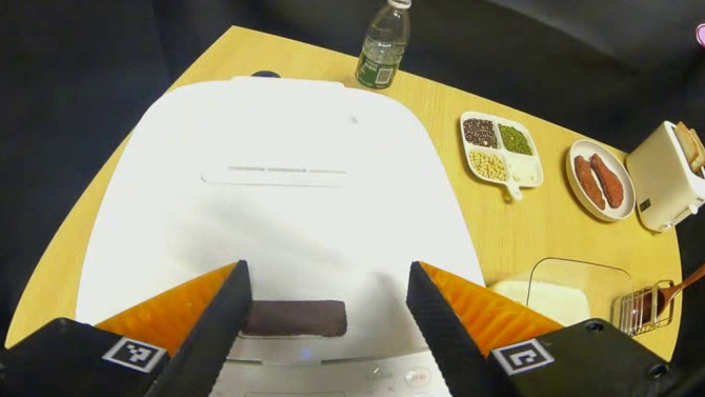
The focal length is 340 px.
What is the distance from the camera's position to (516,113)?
1.862 ft

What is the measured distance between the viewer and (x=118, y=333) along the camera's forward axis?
86 mm

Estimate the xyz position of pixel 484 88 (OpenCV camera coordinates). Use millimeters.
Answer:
(283, -250, 634)

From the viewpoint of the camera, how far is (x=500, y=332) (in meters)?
0.101

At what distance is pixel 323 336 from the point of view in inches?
6.32

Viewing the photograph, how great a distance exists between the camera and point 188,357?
8.5 cm

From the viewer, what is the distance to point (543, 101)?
0.630 meters

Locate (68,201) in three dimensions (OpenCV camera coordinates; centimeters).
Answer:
(-66.2, 5.4, 58.8)

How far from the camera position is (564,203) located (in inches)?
18.45

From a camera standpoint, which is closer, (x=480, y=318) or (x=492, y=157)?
(x=480, y=318)

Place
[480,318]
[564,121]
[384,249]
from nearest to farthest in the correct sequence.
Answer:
[480,318]
[384,249]
[564,121]

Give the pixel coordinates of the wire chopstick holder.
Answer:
(644,309)

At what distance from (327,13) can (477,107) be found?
339 millimetres

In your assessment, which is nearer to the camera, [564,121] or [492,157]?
[492,157]

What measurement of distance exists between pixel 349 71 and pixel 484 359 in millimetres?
535

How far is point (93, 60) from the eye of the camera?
45.7 centimetres

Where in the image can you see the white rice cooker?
(286, 193)

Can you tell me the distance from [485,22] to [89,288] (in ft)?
2.245

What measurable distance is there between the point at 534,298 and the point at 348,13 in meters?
0.586
